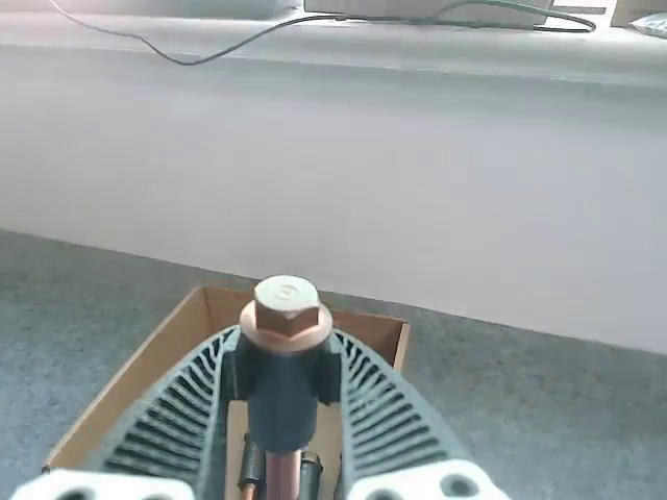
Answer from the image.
### Does the pale wall seen at (417,177) lie beyond 0.6 metres of the camera? Answer yes or no.
no

### what depth is the surface at (534,125) at
roughly 0.350 metres

### Give me the difference in range between the surface at (115,277) and the surface at (279,100), the first being farther.
roughly 0.148 metres

### How far from the camera would you say the surface at (420,103) is?
roughly 0.371 metres

### I'd like the distance from the camera to the surface at (94,418).
roughly 0.311 metres

### I'd like to know how much farther the surface at (483,333) is than the surface at (24,450) from where the camera is.
roughly 0.079 metres

